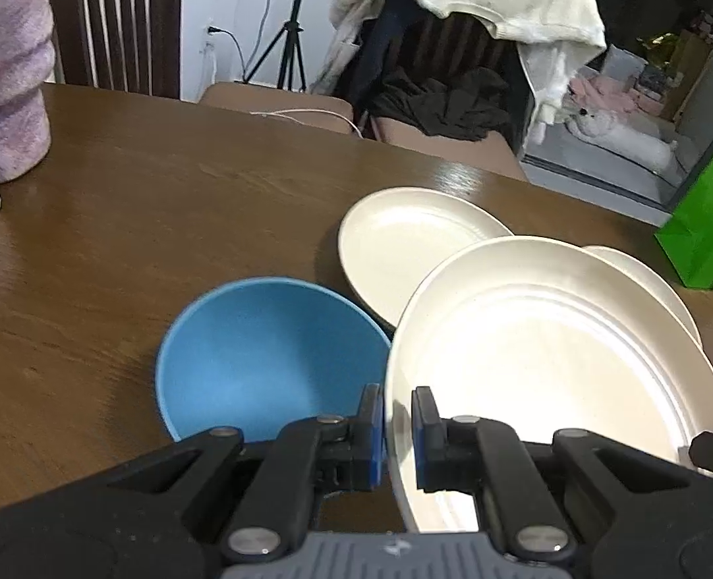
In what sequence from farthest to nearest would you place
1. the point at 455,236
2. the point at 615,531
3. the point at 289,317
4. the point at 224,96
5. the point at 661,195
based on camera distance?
the point at 661,195 → the point at 224,96 → the point at 455,236 → the point at 289,317 → the point at 615,531

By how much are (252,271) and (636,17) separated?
12.845ft

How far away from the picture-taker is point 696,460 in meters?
0.186

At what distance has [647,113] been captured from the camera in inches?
121.70

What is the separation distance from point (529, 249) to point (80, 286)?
35.5 centimetres

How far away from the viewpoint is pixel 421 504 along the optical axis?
143 mm

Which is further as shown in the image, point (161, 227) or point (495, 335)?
point (161, 227)

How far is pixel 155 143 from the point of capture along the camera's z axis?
0.513 metres

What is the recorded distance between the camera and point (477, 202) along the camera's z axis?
575mm

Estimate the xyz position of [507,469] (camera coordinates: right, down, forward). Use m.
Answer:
(0.026, 0.032, 0.081)

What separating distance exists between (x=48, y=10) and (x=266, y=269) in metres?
0.344

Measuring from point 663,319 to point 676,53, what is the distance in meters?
4.060

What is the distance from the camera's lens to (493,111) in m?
1.212

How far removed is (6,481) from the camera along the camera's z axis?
0.260 m

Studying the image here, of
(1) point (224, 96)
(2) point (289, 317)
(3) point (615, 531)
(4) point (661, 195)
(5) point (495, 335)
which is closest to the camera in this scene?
(3) point (615, 531)

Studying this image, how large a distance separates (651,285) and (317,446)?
0.565 meters

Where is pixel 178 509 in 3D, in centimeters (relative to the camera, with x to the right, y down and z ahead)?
(-2.8, 3.3, 6.7)

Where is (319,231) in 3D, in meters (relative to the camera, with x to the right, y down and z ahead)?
(-0.036, -0.057, 0.481)

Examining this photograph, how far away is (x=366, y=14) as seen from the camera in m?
1.085

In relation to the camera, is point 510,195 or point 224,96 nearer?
point 510,195

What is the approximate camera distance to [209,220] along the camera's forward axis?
1.497 feet

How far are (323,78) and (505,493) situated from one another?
1308mm

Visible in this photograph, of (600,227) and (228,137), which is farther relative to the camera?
(600,227)
